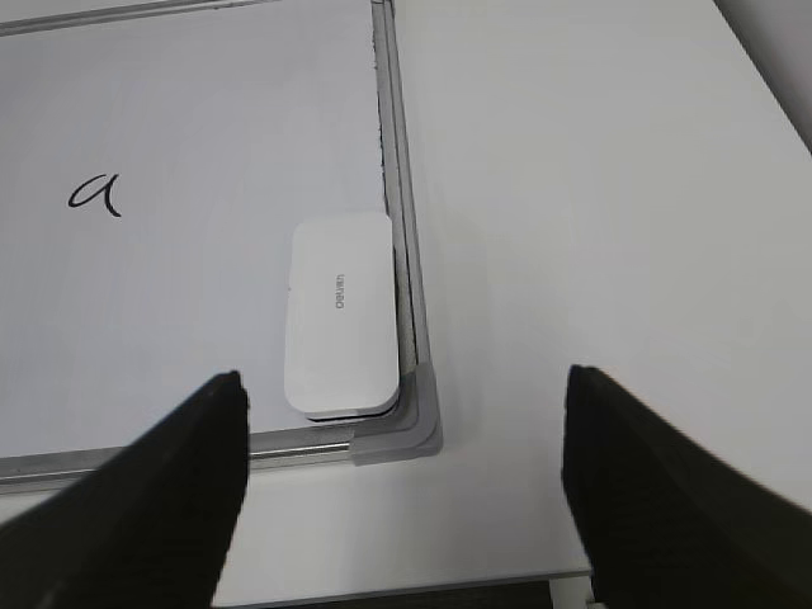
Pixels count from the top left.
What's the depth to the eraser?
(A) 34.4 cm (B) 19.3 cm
(A)
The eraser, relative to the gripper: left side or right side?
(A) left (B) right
(A)
